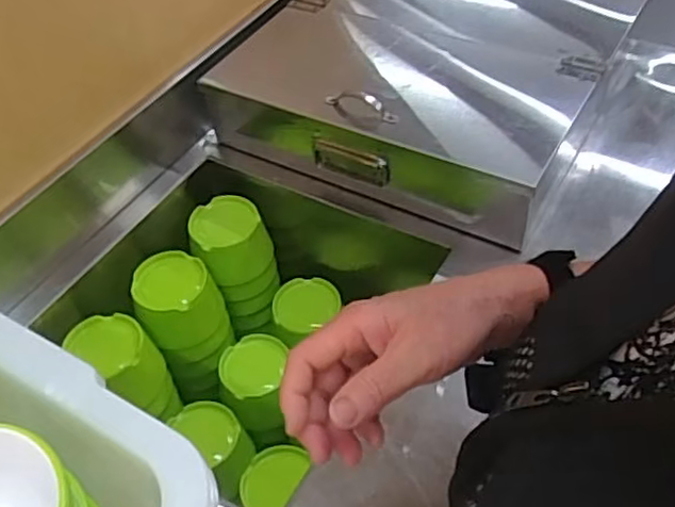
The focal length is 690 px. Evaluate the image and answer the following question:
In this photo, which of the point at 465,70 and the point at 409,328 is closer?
the point at 409,328

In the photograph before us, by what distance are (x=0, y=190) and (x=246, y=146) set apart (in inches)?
12.21

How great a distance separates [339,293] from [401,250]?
102mm

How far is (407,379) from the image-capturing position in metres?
0.38

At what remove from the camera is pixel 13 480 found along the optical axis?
37.7 cm

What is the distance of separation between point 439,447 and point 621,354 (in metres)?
0.37

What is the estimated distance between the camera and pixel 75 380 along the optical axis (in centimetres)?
38.4

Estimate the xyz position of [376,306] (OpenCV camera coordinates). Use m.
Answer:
(0.022, 0.030, 0.398)

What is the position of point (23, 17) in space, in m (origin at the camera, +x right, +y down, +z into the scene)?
(-0.369, -0.277, 0.810)

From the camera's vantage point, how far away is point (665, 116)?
888 mm

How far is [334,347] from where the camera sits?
0.39 m

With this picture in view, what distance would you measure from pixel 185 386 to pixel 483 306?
1.913ft

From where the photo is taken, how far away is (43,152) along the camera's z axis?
78.5cm

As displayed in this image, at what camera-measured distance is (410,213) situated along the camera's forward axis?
31.88 inches

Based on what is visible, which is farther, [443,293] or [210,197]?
[210,197]

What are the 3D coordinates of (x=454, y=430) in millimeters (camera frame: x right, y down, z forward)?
(105, 159, 619)

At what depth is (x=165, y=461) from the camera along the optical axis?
0.35 m

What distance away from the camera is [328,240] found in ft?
3.06

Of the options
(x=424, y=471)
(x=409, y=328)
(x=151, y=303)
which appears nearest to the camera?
(x=409, y=328)

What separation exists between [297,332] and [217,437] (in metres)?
0.16

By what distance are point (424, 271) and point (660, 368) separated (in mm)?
668

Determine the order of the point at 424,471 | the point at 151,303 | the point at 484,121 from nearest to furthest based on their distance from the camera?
the point at 424,471, the point at 151,303, the point at 484,121

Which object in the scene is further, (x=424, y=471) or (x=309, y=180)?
(x=309, y=180)
